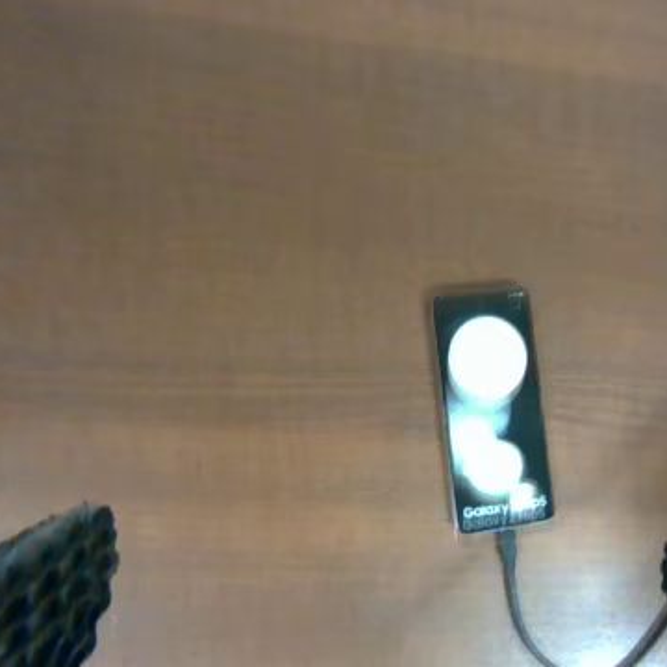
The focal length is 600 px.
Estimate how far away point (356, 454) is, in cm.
40.1
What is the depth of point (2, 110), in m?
0.381
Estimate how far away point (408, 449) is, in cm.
40.7
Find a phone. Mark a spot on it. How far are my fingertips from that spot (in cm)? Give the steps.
Where the fingertips would meet: at (398, 547), depth ≈ 9.5 cm
Phone: at (488, 373), depth ≈ 41.6 cm
Forward = object depth - fingertip depth = 41.6 - 9.5 = 32.1 cm
Right of the fingertips ≈ 5.8 cm
Down from the fingertips ≈ -0.7 cm
Total distance = sqrt(forward^2 + right^2 + down^2) = sqrt(32.1^2 + 5.8^2 + (-0.7)^2) = 32.6 cm
